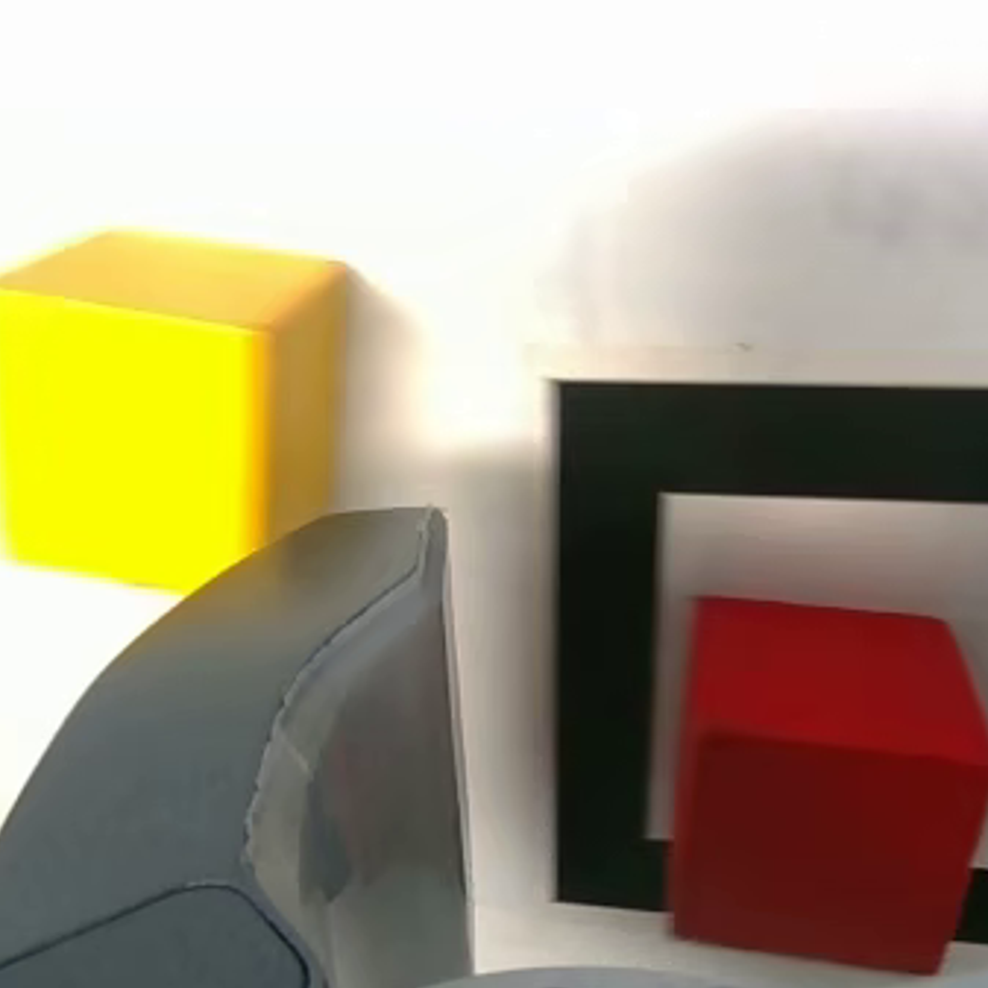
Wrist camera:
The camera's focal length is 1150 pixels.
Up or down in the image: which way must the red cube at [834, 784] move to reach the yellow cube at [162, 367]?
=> Up.
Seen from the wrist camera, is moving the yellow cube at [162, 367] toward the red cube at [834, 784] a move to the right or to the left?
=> Right.
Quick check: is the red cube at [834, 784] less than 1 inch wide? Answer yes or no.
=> No.
